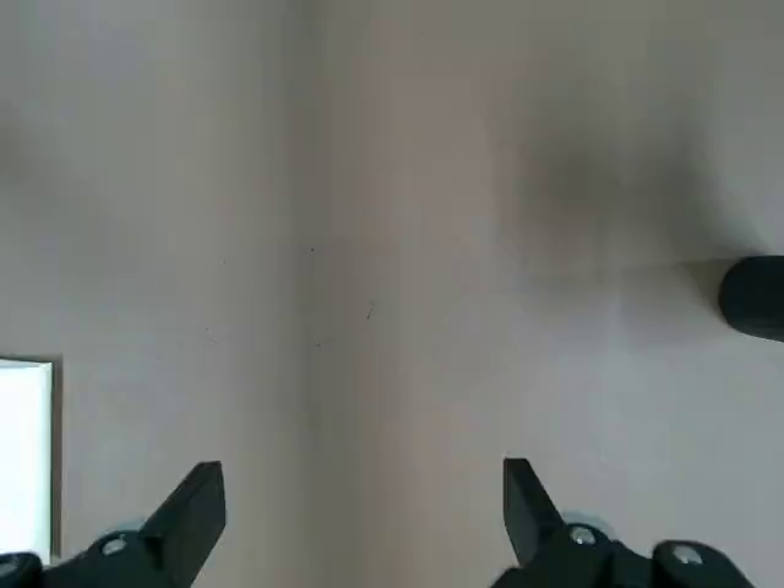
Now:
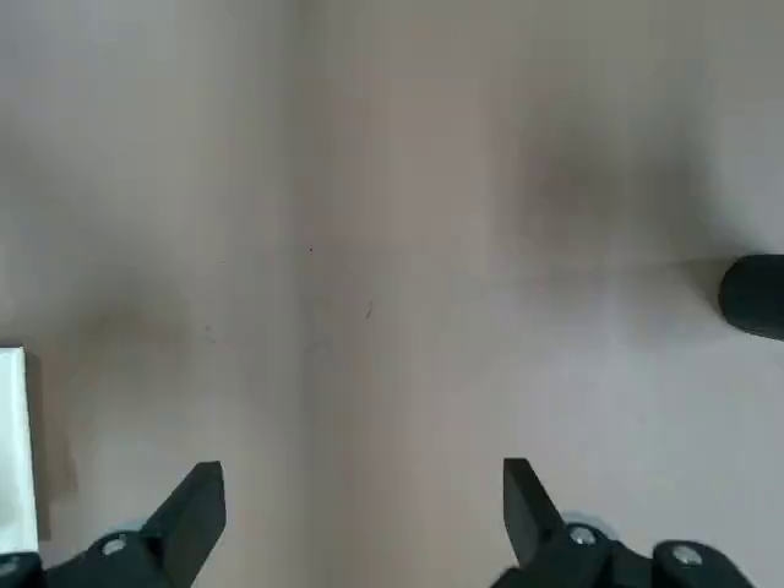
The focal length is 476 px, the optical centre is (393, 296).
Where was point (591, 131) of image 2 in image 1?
[591, 133]
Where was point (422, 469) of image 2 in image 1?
[422, 470]
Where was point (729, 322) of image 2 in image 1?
[729, 323]
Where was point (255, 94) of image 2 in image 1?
[256, 96]
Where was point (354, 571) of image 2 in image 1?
[355, 571]
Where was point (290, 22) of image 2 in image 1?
[291, 24]
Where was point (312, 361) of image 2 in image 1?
[314, 362]
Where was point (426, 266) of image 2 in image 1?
[427, 267]
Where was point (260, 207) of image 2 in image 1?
[261, 209]
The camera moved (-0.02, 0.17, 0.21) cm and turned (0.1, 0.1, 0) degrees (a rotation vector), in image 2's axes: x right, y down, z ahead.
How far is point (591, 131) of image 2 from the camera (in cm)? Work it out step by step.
In image 1: (591, 133)
Lens distortion: small
Corrected for the turn = (591, 133) rotated by (-0.1, -0.1, 0) degrees = (590, 134)
Shift in y = 134 - 131 = 3 px, too small to triangulate
Depth by eye ≈ 53.4 cm
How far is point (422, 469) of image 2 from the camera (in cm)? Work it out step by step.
In image 1: (422, 470)
Lens distortion: small
Corrected for the turn = (422, 470) rotated by (-0.1, -0.1, 0) degrees = (421, 471)
Shift in y = 471 - 469 = 2 px, too small to triangulate
Depth by eye ≈ 56.8 cm
